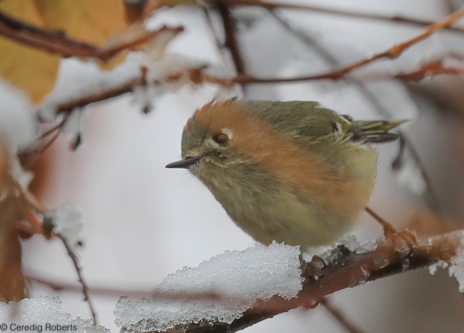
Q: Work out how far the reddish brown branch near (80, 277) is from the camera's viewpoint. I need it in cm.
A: The camera sees the reddish brown branch near (80, 277) at a depth of 21.5 cm.
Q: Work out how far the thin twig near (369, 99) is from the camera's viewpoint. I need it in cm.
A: The camera sees the thin twig near (369, 99) at a depth of 30.5 cm.
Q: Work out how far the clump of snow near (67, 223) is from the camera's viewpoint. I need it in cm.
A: The camera sees the clump of snow near (67, 223) at a depth of 21.8 cm.
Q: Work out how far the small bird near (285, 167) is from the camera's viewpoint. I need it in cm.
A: The camera sees the small bird near (285, 167) at a depth of 23.9 cm.
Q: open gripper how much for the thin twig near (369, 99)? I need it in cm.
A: The width of the thin twig near (369, 99) is 0.3 cm.
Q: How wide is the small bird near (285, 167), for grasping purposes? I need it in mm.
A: The physical width of the small bird near (285, 167) comes out to 50 mm.
